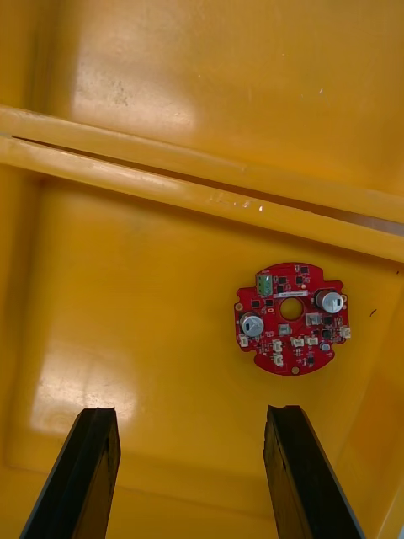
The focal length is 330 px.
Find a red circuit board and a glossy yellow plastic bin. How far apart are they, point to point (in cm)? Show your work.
Red circuit board: pixel (310, 341), depth ≈ 26.4 cm
Glossy yellow plastic bin: pixel (126, 237), depth ≈ 26.0 cm
Gap across the image ≈ 16.8 cm
Depth gap = 26.4 - 26.0 = 0.4 cm
Total distance = √(gap across the image² + depth gap²) = √(16.8² + 0.4²) = 16.8 cm
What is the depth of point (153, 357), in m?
0.281
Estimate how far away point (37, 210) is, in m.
0.254
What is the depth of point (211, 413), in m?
0.291
